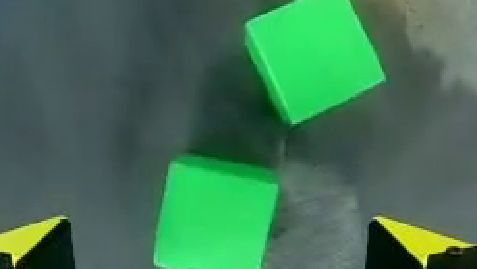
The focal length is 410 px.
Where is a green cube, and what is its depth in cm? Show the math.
Position in the image: (309, 47)
Endpoints: (288, 5), (337, 104)
Apparent size = sqrt((337 - 288)**2 + (104 - 5)**2) = 110 px
Real size ~ 2.8 cm
Distance from the camera = focal length * real size / apparent size = 410 * 2.8 / 110 = 10.4 cm
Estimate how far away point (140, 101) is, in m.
0.13
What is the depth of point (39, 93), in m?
0.13
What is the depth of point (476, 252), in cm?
7.1
